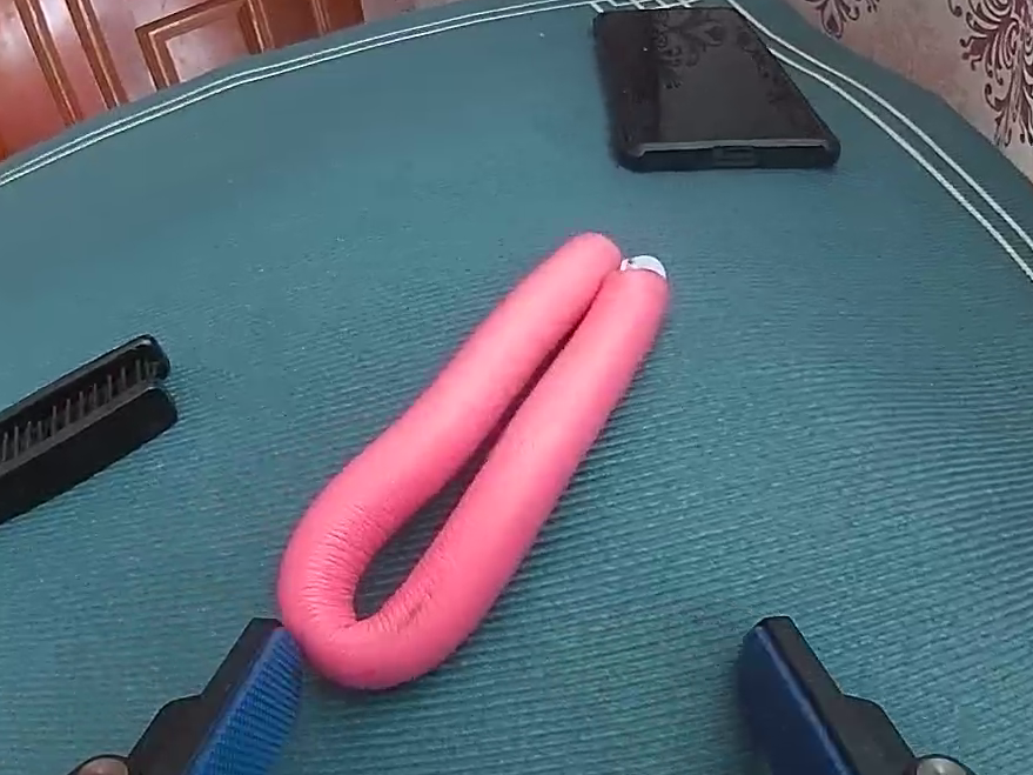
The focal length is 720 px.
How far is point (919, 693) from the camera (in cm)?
11.1
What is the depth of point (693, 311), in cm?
18.0
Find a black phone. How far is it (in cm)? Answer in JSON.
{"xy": [708, 87], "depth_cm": 24.6}
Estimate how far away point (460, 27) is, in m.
0.350
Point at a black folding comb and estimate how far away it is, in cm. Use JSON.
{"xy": [39, 447], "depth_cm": 16.1}
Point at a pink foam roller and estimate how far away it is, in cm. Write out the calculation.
Position in the image: (462, 463)
Edges: (405, 411), (552, 513)
Size in pixels = √((552 − 405)² + (513 − 411)²) = 179 px
Physical size ≈ 3.5 cm
Distance = focal length × physical size / size in pixels = 720 × 3.5 / 179 = 14.1 cm
